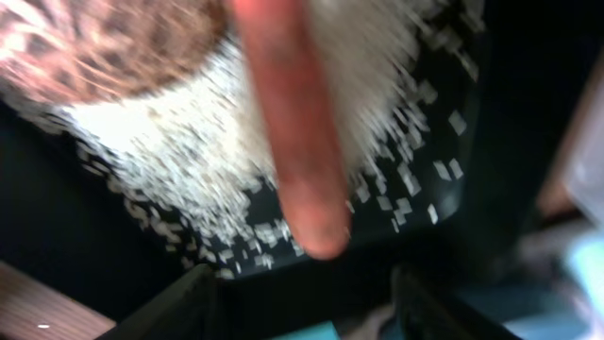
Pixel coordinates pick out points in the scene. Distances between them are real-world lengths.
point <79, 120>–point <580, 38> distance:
0.162 m
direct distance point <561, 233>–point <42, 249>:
0.320 m
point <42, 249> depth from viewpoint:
0.102 m
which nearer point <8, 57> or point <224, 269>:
Point <8, 57>
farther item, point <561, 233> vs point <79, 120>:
Point <561, 233>
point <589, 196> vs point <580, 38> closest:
Point <580, 38>
